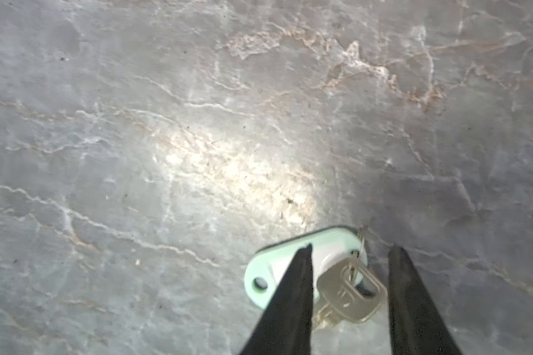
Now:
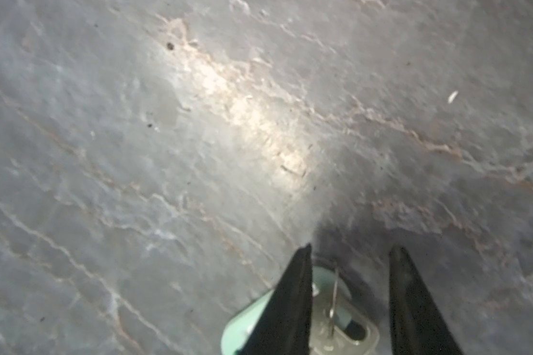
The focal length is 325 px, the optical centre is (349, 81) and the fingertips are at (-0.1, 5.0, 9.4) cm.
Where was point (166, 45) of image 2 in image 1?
out of view
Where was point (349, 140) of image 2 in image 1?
[197, 7]
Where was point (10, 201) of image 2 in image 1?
out of view
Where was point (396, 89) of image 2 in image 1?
out of view
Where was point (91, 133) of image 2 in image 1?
[22, 84]
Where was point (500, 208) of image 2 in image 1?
[310, 8]
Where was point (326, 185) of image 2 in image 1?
[191, 46]
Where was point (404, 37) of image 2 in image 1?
out of view
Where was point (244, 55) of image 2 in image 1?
out of view
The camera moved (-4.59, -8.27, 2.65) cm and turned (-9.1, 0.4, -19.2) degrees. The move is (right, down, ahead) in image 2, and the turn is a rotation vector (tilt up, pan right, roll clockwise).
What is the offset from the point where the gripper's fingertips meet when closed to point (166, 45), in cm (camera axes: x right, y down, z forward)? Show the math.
Same point in image 1: out of view, so can't triangulate
Depth by eye ≈ 9.9 cm
Right of the camera = (x - centre x) × depth / focal length = (166 - 349) × 9.9 / 325 = -5.6 cm
Down from the camera = (y - centre y) × depth / focal length = (45 - 81) × 9.9 / 325 = -1.1 cm
Offset = (right, down, depth) - fingertips = (-5.6, -1.1, 9.9) - (-0.1, 5.0, 9.4) = (-5.5, -6.1, 0.5) cm
Would closing now pinch that exact spot? no
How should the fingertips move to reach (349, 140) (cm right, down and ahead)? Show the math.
Same point in image 1: (197, 7)
Lens distortion: small
Corrected for the turn = (197, 7) rotated by (9.1, -0.4, 19.2) degrees = (228, -100)
Shift in y = -100 - 140 = -240 px
Pixels from centre = -100 - 81 = -181 px
Depth = (focal length × move down - pixels from centre × move ahead) / shift = (325 × (-8.27) - (-181) × 2.65) / (-240) = (-2687.75 - (-479.65)) / (-240) = -2208.1 / (-240) = 9.2 cm
Right of the camera = (x - centre x) × depth / focal length = (349 - 349) × 9.2 / 325 = 0.0 cm
Down from the camera = (y - centre y) × depth / focal length = (140 - 81) × 9.2 / 325 = 1.7 cm
Offset = (right, down, depth) - fingertips = (0.0, 1.7, 9.2) - (-0.1, 5.0, 9.4) = (0.1, -3.3, -0.2) cm
Would closing now pinch that exact spot? no
